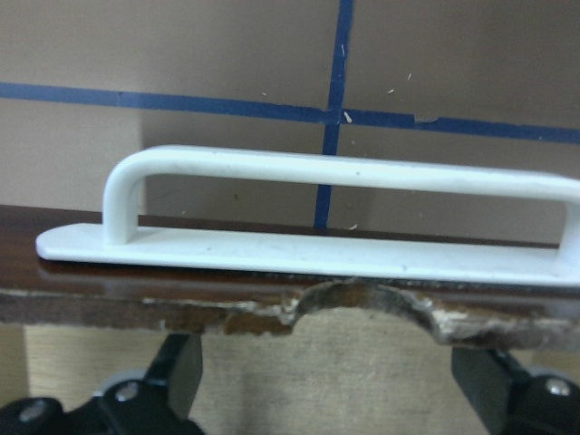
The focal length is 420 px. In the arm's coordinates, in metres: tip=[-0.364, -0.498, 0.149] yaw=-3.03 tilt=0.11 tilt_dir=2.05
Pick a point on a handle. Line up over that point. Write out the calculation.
Handle: pixel (168, 159)
Spot straight below the gripper: (309, 206)
Gap right in the image ≈ -0.043 m
Gap up in the image ≈ 0.068 m
Image right, in the arm's axes = (cos(yaw), sin(yaw)) = (cos(-3.03), sin(-3.03)) = (-0.994, -0.111)
Image up, in the arm's axes = (-sin(yaw), cos(yaw)) = (0.111, -0.994)
Move = gap right × image right + gap up × image up = -0.043 × (-0.994, -0.111) + 0.068 × (0.111, -0.994) = (0.050, -0.063) m
Goal = tip + move = (-0.364, -0.498) + (0.050, -0.063) = (-0.314, -0.561) m
Length of the move = √(0.050² + (-0.063)²) = 0.080 m
Lined up already (within 0.02 m)? 0.080 ≥ 0.02, so no
